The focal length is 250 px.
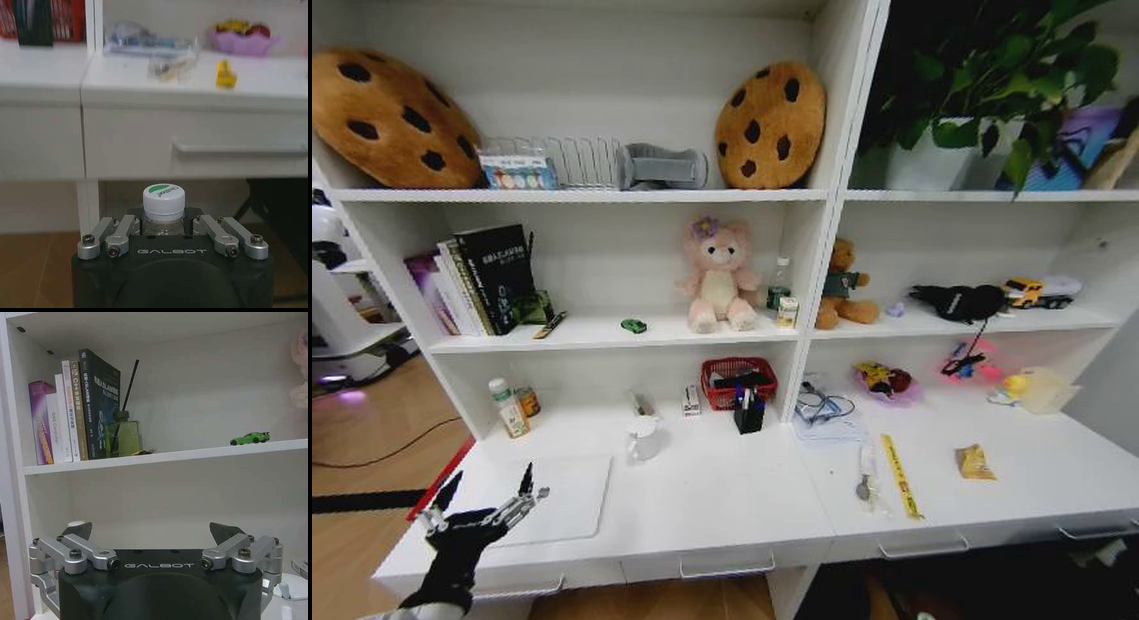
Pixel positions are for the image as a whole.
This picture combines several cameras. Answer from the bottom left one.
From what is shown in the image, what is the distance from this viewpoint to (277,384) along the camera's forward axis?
28.22 inches

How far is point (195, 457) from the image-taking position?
513 mm

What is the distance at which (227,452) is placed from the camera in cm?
50.7

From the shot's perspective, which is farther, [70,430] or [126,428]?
[126,428]

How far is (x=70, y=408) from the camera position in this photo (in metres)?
0.58

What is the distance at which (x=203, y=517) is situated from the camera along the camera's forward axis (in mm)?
757

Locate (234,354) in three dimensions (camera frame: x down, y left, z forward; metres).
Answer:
(-0.311, -0.224, 0.722)

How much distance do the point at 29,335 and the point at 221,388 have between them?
526mm

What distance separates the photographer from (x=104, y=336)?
66.4 cm

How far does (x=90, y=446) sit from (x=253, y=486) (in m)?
0.47

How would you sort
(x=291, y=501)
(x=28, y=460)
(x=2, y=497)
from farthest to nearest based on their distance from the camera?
(x=2, y=497) → (x=291, y=501) → (x=28, y=460)

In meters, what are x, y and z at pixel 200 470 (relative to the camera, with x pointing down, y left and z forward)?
(0.014, -0.133, 0.750)

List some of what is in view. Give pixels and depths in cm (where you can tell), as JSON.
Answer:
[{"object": "green glass bottle", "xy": [122, 436]}, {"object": "books", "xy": [71, 406], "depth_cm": 58.2}, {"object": "green toy car", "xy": [249, 438], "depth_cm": 54.6}]

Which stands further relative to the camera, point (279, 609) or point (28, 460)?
point (28, 460)

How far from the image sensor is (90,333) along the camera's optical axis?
25.19 inches

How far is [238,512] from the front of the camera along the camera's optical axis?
747mm

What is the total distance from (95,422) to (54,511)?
0.896 feet

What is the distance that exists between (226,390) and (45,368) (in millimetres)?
514
